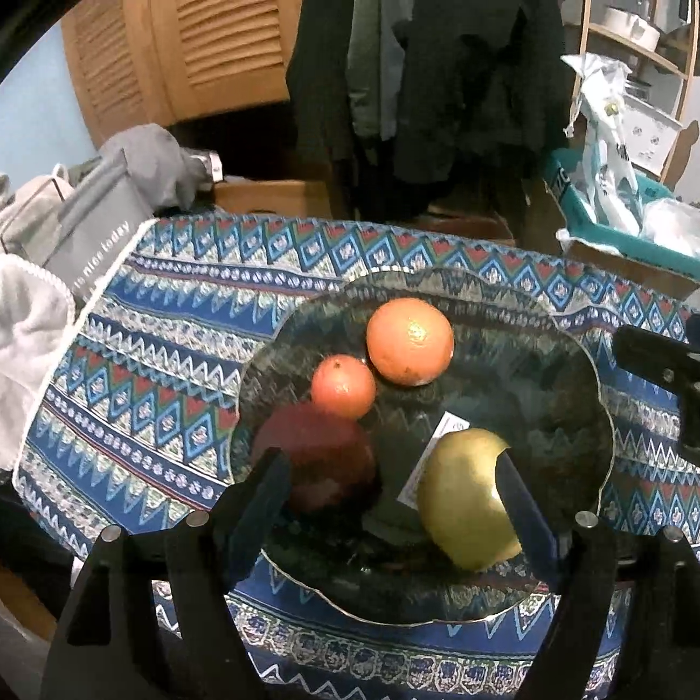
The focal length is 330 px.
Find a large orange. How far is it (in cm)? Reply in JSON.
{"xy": [409, 337], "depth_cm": 21.4}
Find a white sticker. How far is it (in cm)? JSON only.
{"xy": [406, 499], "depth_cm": 21.0}
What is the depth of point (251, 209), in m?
0.72
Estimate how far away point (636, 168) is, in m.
0.52
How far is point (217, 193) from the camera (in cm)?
68.4
